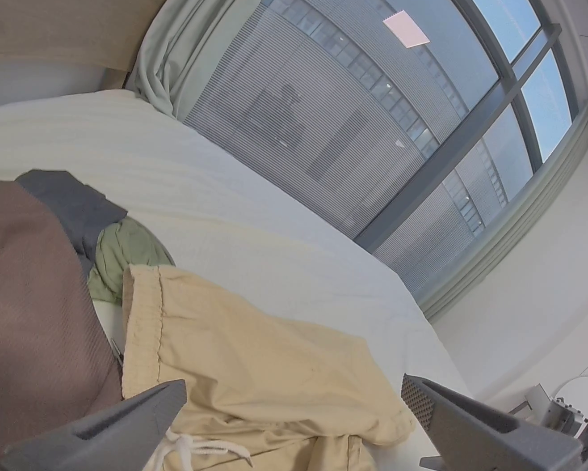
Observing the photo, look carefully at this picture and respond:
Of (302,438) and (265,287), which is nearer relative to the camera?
(302,438)

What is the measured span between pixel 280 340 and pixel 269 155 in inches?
44.27

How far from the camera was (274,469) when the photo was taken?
154 mm

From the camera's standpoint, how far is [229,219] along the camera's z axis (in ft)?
1.696

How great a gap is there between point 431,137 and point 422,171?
0.225 m

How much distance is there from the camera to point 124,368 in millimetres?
133

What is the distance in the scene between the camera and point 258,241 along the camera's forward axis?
529mm

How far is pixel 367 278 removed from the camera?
94.2cm

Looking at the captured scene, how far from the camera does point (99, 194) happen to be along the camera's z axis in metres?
0.246

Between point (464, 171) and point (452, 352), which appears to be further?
point (452, 352)

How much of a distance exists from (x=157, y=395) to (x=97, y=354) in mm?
132

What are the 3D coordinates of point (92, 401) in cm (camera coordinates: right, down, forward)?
(-14.2, 11.1, 10.2)

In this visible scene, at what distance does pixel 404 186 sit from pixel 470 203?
1.923ft

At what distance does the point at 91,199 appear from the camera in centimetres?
22.2

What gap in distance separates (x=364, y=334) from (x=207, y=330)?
17.25 inches

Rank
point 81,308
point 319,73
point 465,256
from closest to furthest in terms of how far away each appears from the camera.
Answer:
point 81,308 < point 319,73 < point 465,256

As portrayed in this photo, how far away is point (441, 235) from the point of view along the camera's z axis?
1584 millimetres

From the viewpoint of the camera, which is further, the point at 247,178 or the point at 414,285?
the point at 414,285

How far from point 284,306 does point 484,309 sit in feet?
6.853

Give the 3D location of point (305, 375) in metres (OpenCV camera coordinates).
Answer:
(0.016, 0.182, 0.268)

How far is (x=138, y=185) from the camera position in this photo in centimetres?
37.4

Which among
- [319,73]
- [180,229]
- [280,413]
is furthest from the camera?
[319,73]

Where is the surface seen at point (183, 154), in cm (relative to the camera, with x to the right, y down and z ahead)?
(-32.5, -24.7, 64.3)
